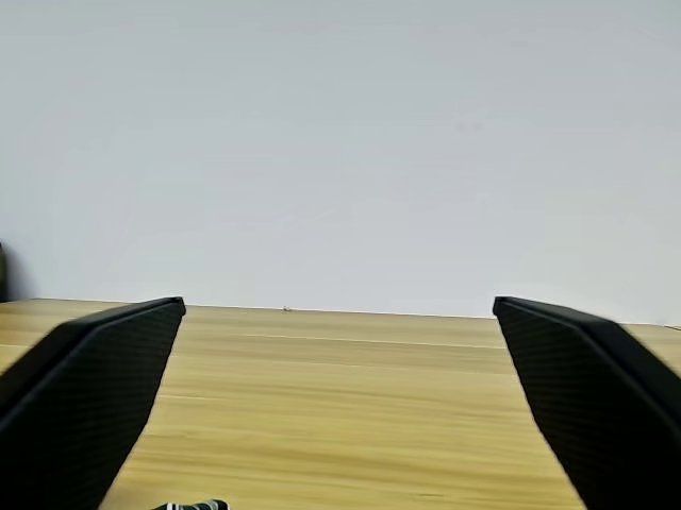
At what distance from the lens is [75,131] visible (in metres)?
0.742

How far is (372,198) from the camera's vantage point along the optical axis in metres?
0.704

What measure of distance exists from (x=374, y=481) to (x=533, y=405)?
0.599 ft

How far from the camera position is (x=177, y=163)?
73.2 cm

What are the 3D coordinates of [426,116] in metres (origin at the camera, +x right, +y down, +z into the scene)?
(0.177, -0.325, 0.667)

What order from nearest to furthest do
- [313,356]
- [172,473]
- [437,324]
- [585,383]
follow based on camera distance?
[585,383] < [172,473] < [313,356] < [437,324]

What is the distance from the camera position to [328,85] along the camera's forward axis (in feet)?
2.218

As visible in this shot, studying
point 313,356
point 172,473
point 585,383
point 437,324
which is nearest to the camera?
point 585,383

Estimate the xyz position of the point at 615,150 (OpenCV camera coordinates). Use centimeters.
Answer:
(54.7, -24.6, 63.9)

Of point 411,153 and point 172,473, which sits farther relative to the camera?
point 411,153

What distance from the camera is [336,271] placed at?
0.737 metres

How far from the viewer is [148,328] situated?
0.080 metres

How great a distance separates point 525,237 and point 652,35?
45.0 cm

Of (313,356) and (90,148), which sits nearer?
(313,356)

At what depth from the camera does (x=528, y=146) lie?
655 millimetres

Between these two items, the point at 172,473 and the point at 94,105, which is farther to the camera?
the point at 94,105

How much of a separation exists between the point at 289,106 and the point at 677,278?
88.4cm

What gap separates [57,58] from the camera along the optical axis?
717 mm

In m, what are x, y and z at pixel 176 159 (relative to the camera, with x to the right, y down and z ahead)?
(-0.371, -0.258, 0.731)

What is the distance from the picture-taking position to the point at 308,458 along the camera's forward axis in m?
0.246

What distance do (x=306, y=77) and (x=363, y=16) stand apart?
0.522 ft

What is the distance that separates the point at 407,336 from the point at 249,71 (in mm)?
635

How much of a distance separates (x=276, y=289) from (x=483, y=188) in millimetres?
505
